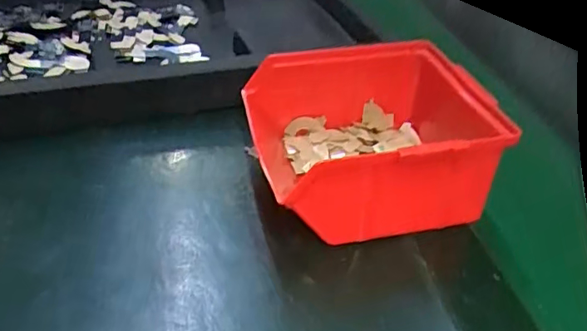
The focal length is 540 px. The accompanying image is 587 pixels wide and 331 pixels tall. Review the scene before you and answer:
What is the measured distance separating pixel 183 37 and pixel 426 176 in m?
0.27

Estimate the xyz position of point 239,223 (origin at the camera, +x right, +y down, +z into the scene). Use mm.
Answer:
(-32, 33, 310)

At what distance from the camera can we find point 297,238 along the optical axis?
30.4 cm

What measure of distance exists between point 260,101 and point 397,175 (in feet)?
0.41

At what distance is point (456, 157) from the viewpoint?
0.27 metres

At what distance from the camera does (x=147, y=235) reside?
0.30 m

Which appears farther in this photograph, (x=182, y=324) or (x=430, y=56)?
(x=430, y=56)

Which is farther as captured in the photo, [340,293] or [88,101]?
[88,101]

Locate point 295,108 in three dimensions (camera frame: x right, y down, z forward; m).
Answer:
(0.001, -0.040, 0.379)

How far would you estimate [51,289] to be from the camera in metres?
0.26

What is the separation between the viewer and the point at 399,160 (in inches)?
10.30

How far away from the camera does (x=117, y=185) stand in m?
0.34

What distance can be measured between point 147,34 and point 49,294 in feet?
0.84

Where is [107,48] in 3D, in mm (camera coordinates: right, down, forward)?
(-150, -94, 432)

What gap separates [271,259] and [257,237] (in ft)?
0.06

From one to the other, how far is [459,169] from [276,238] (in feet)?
0.35

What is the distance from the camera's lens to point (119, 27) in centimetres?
45.2

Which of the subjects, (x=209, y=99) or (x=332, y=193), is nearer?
(x=332, y=193)

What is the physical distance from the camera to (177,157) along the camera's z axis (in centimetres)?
36.4

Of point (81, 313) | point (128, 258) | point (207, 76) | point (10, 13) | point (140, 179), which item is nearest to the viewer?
point (81, 313)

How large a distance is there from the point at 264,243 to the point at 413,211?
0.08 m

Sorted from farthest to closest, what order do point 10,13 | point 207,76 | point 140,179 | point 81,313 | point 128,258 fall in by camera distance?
point 10,13, point 207,76, point 140,179, point 128,258, point 81,313

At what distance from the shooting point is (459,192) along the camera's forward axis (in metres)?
0.29
